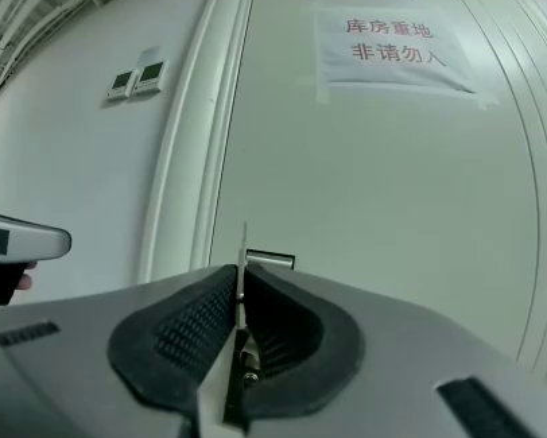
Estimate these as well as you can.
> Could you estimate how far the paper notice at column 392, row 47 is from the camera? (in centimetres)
26.7cm.
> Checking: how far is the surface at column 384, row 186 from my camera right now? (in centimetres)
Roughly 27.3cm.
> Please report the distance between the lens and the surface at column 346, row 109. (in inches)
Roughly 11.1in.
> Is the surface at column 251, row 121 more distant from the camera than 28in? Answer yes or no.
no
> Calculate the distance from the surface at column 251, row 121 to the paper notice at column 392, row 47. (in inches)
Somewhere around 12.0in.
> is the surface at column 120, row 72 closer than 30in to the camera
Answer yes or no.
yes
